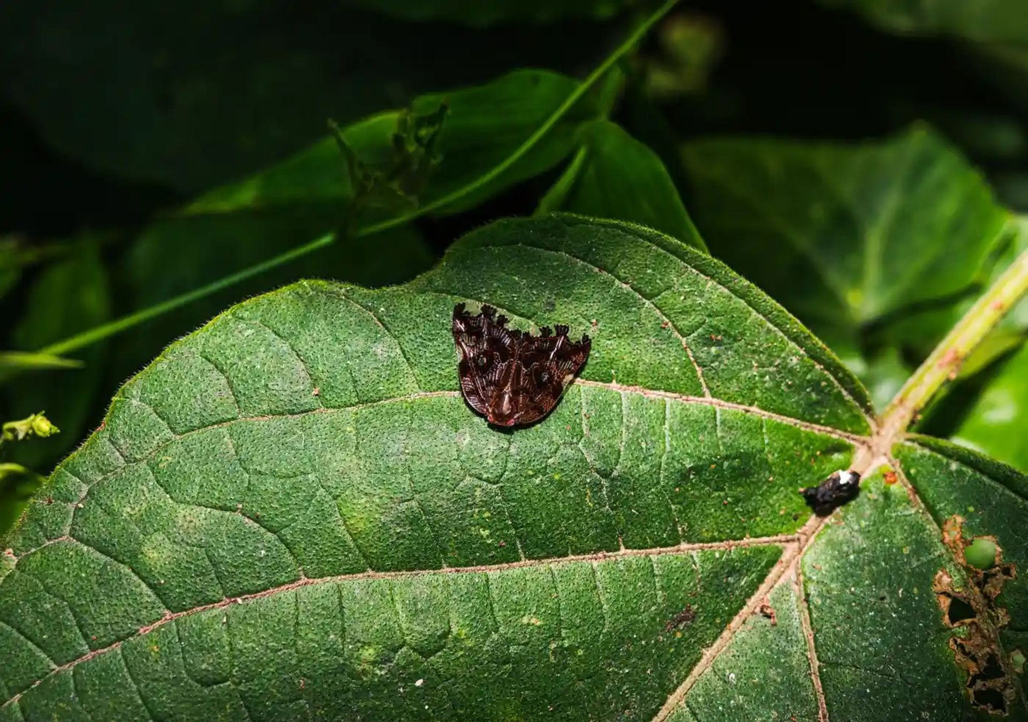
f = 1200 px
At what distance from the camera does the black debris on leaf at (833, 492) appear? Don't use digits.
Ten centimetres.
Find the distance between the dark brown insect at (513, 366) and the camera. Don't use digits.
Ten centimetres.
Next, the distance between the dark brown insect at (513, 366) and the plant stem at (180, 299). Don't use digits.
Four centimetres.
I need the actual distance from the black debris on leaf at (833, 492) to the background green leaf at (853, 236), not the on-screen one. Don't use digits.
Five centimetres.
